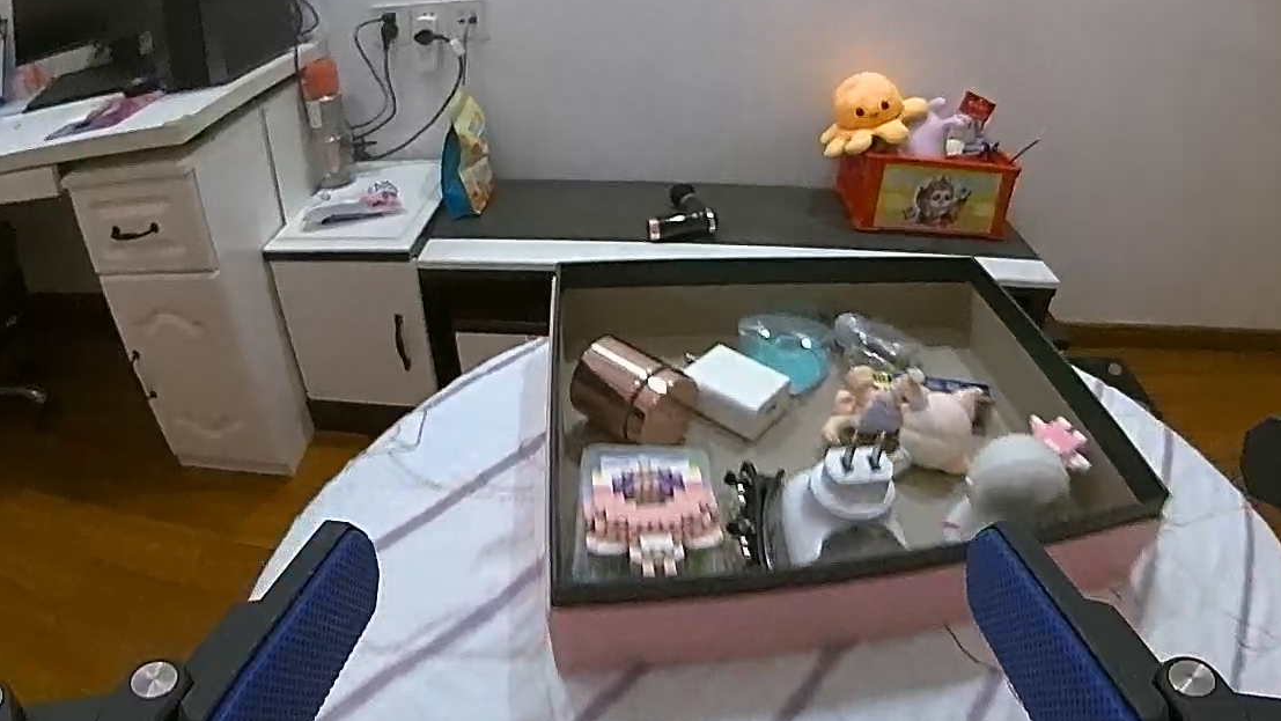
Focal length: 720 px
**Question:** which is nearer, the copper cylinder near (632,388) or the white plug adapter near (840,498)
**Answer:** That's the white plug adapter.

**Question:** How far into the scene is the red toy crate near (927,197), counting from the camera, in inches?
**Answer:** It's about 50.8 inches away.

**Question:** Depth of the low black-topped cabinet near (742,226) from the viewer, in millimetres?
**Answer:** 1322 millimetres.

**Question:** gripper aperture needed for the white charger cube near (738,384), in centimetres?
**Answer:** Around 5.8 centimetres across.

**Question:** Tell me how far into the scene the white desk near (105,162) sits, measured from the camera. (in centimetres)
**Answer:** Looks like 87.2 centimetres.

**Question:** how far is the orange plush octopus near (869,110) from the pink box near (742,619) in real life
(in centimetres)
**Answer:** Approximately 116.5 centimetres.

